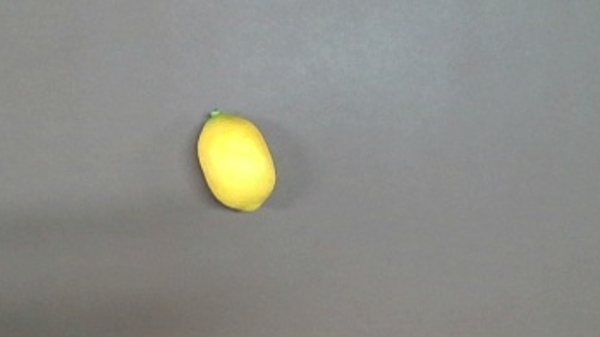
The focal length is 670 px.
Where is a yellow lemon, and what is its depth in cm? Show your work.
Location: (232, 152)
Endpoints: (220, 112), (252, 210)
Size in the image = √((252 - 220)² + (210 - 112)²) = 103 px
Physical size ≈ 8.9 cm
Depth = focal length × physical size / size in the image = 670 × 8.9 / 103 = 57.9 cm
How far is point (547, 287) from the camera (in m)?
0.627
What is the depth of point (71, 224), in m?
0.623
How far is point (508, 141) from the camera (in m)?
0.603
